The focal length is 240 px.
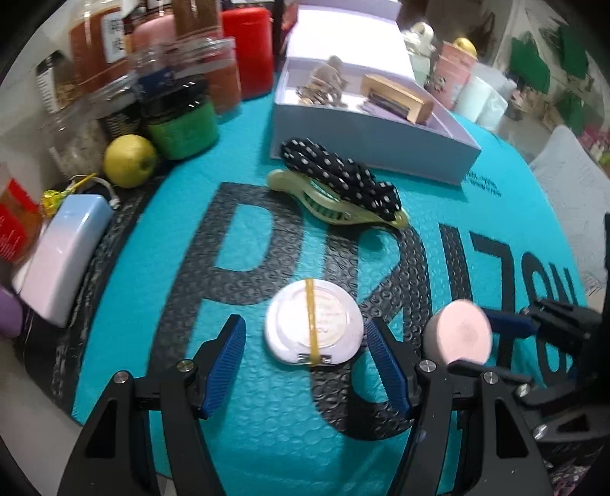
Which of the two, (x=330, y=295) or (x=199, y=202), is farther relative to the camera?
(x=199, y=202)

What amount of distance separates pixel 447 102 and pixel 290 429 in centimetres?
63.1

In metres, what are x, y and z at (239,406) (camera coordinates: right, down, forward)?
(-0.034, 0.080, 0.105)

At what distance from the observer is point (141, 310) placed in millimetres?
126

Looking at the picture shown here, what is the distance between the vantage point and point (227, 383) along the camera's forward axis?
0.083 m

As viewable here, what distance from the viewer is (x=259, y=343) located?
12.5 cm

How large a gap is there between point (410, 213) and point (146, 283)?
21.9 cm

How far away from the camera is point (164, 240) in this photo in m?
0.154

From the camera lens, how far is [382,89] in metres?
0.250

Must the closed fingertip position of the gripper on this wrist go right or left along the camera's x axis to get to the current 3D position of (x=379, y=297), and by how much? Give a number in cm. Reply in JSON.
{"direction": "right", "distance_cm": 5.0}

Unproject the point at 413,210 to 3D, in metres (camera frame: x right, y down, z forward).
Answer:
(0.099, -0.043, 0.192)

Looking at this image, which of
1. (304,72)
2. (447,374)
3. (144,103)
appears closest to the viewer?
(447,374)

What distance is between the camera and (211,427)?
96 mm

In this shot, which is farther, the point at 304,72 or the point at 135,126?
the point at 304,72

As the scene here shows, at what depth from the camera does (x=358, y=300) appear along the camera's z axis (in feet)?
0.475

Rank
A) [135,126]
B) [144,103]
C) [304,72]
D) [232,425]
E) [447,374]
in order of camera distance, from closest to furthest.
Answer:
1. [447,374]
2. [232,425]
3. [144,103]
4. [135,126]
5. [304,72]

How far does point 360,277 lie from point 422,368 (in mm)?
88

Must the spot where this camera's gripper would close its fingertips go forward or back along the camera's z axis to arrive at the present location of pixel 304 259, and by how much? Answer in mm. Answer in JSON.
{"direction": "forward", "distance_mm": 26}

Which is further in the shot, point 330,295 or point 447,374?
point 330,295

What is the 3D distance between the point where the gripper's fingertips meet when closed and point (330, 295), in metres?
0.021

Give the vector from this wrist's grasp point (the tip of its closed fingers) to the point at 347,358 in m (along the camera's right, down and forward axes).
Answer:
(0.024, 0.019, -0.014)

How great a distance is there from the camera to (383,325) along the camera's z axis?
0.104 metres

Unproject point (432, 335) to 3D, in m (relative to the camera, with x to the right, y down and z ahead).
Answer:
(0.077, 0.046, 0.119)

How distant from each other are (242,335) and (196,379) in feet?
0.146

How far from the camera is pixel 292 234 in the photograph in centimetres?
16.6

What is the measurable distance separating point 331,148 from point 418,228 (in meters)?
0.106

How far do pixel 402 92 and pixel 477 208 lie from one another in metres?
0.179
